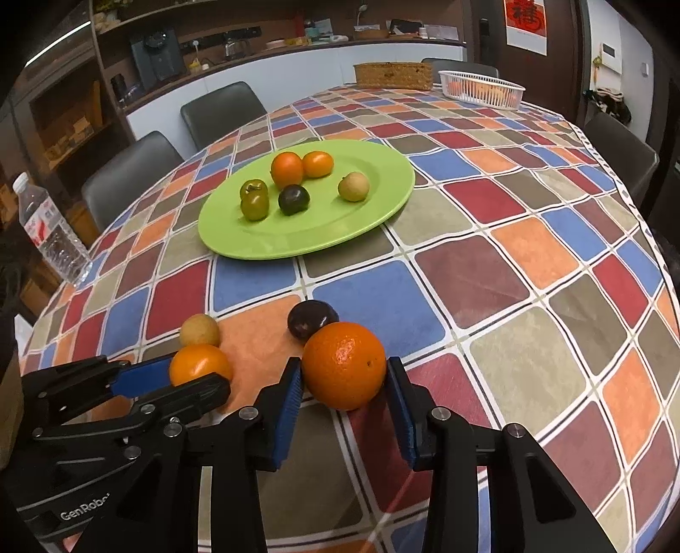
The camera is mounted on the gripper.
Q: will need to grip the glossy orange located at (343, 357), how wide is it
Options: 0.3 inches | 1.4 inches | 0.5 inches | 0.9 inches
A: 1.4 inches
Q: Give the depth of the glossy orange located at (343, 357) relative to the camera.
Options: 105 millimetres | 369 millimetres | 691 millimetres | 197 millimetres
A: 105 millimetres
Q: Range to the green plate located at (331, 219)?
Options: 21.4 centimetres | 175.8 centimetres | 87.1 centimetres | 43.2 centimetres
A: 21.4 centimetres
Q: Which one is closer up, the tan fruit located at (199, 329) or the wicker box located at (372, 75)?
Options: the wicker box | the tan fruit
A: the tan fruit
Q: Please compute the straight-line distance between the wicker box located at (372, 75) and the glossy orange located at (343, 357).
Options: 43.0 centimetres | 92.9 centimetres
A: 92.9 centimetres
